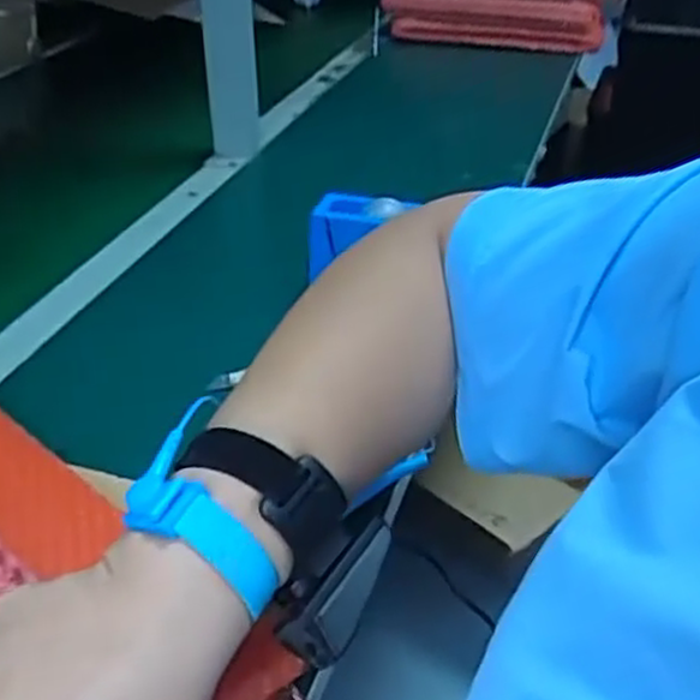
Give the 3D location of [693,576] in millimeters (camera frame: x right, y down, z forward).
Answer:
(101, 67, 256)

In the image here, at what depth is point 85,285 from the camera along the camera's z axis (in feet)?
2.50

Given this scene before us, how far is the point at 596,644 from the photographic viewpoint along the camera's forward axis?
263 mm

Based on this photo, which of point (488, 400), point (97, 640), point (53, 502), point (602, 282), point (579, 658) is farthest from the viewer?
point (53, 502)

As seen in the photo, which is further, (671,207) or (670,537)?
(671,207)

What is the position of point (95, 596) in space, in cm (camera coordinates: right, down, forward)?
(-9.6, 9.3, 32.8)

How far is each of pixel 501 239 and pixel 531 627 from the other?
0.593ft

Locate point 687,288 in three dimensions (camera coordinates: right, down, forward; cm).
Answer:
(11.9, -2.1, 31.6)

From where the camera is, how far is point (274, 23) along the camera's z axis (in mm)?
1524

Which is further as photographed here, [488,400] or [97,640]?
[488,400]

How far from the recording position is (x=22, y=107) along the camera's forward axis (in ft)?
4.15

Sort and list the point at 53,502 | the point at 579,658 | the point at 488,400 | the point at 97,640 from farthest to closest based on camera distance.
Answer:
the point at 53,502, the point at 488,400, the point at 97,640, the point at 579,658

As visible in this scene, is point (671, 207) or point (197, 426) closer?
point (671, 207)

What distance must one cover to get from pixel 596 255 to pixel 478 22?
3.809 ft

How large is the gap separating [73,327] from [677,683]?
1.932 ft

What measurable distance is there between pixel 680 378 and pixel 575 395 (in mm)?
48

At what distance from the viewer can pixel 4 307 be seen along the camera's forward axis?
0.81 m

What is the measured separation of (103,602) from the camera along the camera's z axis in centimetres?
32.6

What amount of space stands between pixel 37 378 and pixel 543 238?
0.43 m

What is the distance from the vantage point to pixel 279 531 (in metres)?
0.35

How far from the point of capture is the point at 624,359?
0.34 m

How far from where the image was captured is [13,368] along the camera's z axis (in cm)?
65.6

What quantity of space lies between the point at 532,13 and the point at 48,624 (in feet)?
4.33
